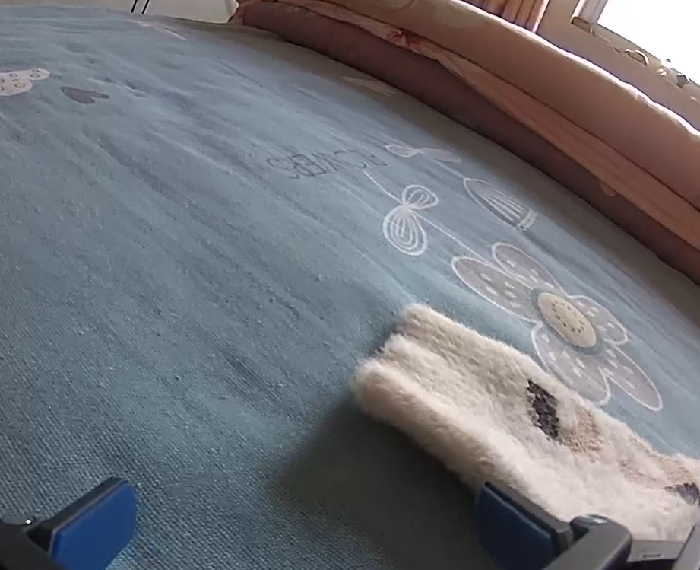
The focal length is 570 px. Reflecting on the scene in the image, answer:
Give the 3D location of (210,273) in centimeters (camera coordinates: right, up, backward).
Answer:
(-6.4, 0.6, -25.5)

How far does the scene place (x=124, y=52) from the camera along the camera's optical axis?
0.528 metres

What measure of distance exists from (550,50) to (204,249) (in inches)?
29.18

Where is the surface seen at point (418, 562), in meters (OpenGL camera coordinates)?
(0.023, -0.088, -0.166)

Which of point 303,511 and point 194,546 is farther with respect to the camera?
point 303,511

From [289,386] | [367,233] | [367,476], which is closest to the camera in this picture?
[367,476]

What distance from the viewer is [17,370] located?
163 millimetres

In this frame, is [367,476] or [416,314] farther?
[416,314]

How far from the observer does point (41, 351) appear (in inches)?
6.85

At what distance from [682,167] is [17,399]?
84.7 cm

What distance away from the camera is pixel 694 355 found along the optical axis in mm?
461

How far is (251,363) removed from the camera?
0.217m

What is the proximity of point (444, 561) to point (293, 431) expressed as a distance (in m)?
0.070

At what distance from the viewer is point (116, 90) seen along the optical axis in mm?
420

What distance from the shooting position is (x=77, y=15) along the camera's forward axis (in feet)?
2.044

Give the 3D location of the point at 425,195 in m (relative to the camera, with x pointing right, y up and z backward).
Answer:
(0.063, 0.075, -0.468)

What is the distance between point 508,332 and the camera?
12.74 inches

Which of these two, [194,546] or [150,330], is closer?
[194,546]

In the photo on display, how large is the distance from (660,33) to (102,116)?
2470mm

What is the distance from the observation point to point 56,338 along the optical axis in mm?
182

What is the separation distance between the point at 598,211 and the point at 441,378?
2.211 feet

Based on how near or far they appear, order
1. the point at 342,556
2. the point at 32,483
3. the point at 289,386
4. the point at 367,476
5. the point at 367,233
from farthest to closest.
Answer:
1. the point at 367,233
2. the point at 289,386
3. the point at 367,476
4. the point at 342,556
5. the point at 32,483

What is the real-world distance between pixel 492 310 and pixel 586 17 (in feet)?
7.782
